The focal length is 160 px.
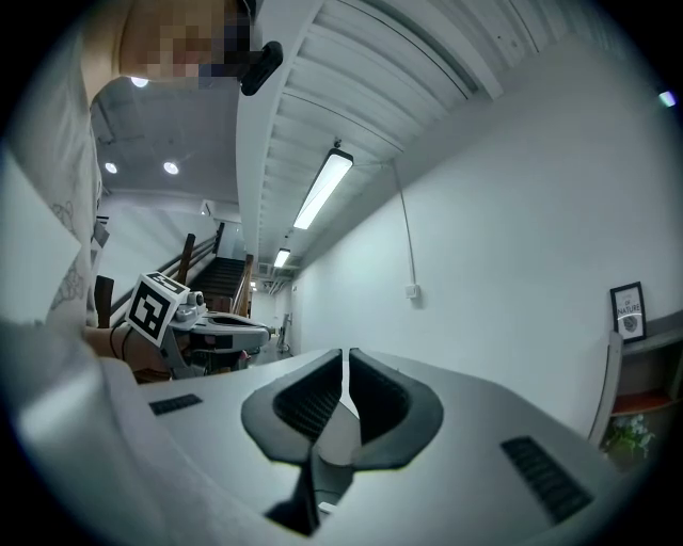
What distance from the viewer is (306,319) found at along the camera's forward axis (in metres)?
3.088

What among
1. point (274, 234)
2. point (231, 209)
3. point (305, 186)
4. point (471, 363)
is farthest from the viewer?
point (231, 209)

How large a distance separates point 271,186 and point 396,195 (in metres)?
1.402

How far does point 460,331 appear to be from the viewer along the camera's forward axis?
71.6cm

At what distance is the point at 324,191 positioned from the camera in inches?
51.79

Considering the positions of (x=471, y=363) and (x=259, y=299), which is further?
(x=259, y=299)

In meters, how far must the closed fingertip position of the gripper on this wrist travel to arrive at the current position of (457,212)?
1.040

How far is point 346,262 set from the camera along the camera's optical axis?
195.1cm

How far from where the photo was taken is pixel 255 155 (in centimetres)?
102.8

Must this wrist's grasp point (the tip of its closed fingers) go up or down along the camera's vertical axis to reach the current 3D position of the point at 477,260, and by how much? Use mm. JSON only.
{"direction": "up", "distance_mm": 110}

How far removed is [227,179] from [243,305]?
12.673ft

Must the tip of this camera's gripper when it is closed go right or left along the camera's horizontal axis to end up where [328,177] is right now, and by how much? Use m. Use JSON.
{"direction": "left", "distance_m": 0.121}

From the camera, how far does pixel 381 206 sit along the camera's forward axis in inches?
57.33

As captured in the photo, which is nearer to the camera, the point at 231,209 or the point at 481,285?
the point at 481,285

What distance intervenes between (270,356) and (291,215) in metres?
3.460

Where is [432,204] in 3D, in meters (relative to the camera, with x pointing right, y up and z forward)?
(0.589, 0.454, 0.958)

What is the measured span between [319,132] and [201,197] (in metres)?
6.123

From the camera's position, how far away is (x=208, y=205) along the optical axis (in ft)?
15.936

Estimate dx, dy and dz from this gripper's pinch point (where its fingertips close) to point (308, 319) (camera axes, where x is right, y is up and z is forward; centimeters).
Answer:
(-67.0, -85.2, 287.2)

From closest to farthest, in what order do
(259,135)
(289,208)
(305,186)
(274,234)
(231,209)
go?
(259,135) < (305,186) < (289,208) < (274,234) < (231,209)

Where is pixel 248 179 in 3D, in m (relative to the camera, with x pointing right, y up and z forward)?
(-0.904, 0.868, 1.267)

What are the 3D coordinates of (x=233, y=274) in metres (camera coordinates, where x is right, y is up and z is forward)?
(-3.139, -0.073, 4.043)

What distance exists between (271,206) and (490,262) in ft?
7.854

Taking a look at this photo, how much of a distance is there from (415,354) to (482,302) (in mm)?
536

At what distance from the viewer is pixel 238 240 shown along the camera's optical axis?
5056 mm

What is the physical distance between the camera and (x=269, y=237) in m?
2.964
